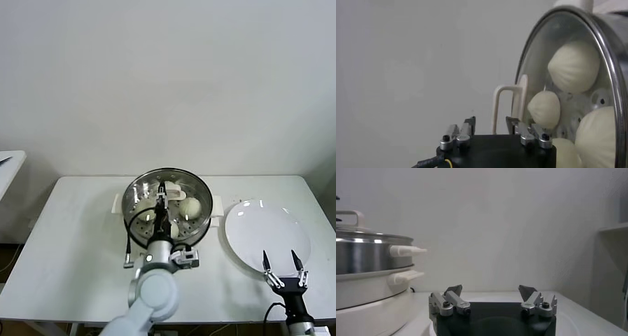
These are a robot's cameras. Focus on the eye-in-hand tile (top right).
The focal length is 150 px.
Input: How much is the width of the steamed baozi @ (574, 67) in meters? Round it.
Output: 0.07
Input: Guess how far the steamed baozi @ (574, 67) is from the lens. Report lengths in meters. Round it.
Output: 0.21
